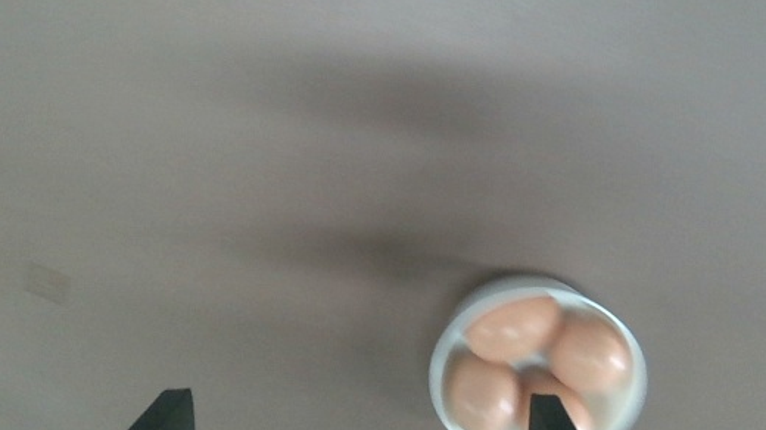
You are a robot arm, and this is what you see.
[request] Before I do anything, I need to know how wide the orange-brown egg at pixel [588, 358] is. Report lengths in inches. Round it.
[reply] 2
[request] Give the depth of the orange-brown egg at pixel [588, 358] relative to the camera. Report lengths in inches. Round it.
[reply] 13
